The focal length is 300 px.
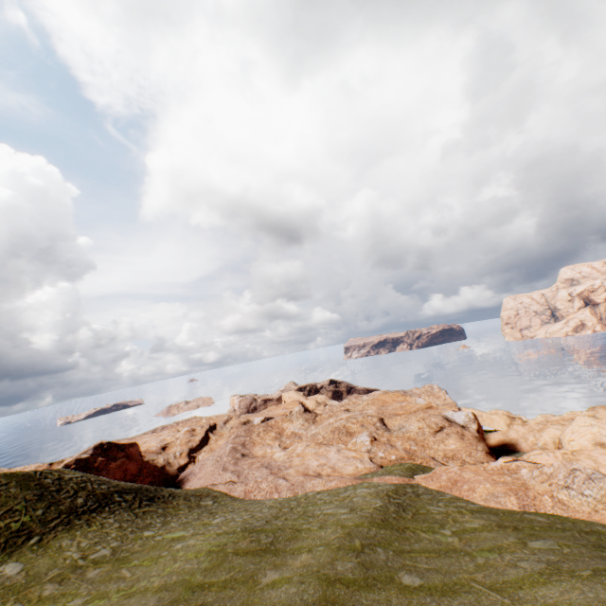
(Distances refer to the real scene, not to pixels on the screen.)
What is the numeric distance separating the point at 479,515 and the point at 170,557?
714 inches

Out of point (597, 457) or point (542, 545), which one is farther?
point (597, 457)

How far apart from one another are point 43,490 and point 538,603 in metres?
30.2

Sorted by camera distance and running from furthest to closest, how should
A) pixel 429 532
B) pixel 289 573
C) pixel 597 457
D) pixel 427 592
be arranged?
1. pixel 597 457
2. pixel 429 532
3. pixel 289 573
4. pixel 427 592

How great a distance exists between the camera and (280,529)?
18672 millimetres

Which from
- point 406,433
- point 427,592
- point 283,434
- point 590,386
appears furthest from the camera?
point 590,386

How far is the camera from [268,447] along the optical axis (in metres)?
47.4

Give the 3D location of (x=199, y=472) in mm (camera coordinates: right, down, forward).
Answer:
(-15634, 25628, 45688)

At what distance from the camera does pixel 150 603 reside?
12062 mm

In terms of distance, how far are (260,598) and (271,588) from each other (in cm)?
72

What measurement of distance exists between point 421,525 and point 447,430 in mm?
25425

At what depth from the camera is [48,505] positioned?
21328 millimetres

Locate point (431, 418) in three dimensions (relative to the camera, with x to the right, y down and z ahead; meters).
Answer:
(17.88, 16.03, 42.22)

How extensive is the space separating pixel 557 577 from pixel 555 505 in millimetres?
11182

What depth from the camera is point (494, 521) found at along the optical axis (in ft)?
56.7

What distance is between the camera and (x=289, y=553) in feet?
49.4

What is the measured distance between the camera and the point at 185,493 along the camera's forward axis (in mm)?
31031

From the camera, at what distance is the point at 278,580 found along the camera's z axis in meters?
12.5

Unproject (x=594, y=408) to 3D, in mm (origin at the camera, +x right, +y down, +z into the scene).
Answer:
(31110, 11281, 32375)

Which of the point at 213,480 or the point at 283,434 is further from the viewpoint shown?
the point at 283,434

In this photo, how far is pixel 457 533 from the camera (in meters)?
16.2

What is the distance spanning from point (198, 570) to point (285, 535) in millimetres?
5087

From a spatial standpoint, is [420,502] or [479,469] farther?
[479,469]
